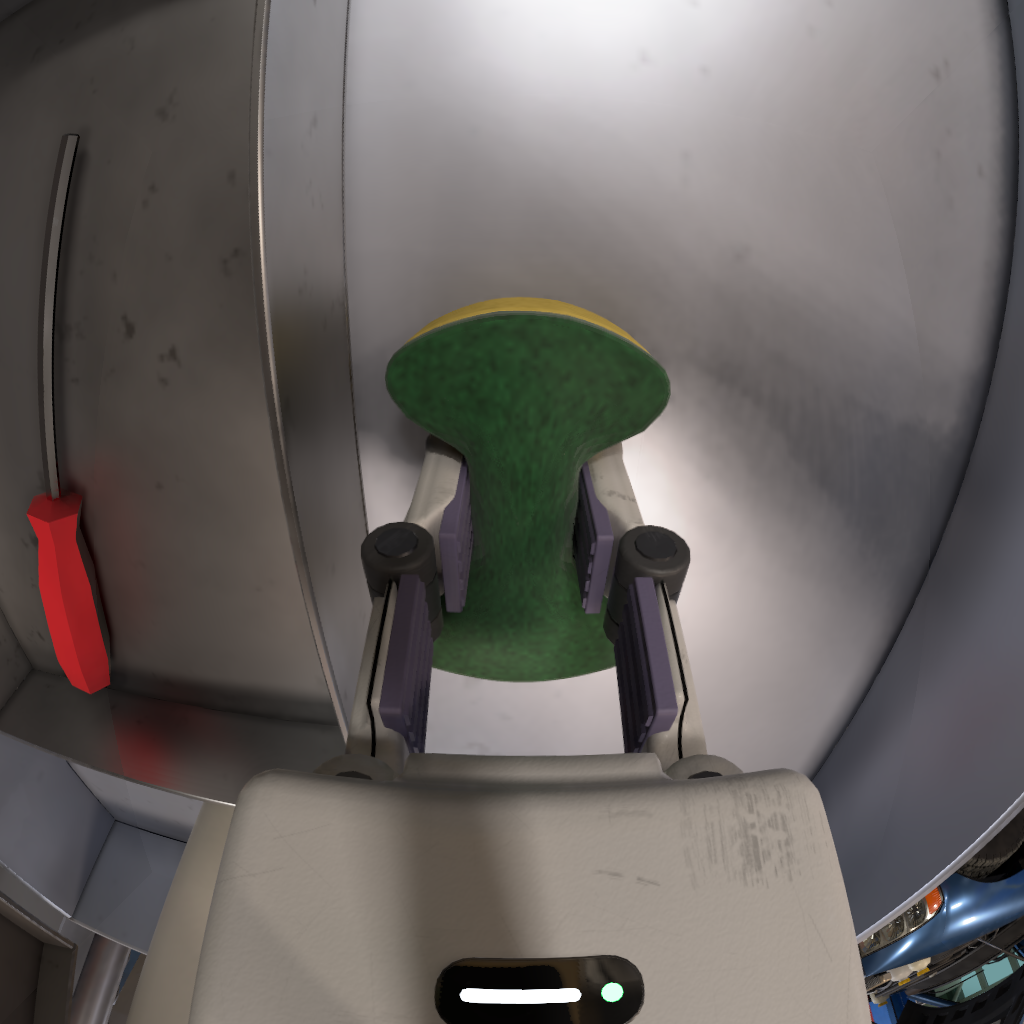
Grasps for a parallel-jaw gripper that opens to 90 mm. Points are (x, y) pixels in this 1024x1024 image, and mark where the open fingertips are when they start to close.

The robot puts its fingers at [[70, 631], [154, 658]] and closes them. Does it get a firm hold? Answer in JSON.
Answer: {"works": false, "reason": "off_balance"}

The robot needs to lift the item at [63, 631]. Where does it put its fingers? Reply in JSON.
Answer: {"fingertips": [[35, 449], [88, 464]]}

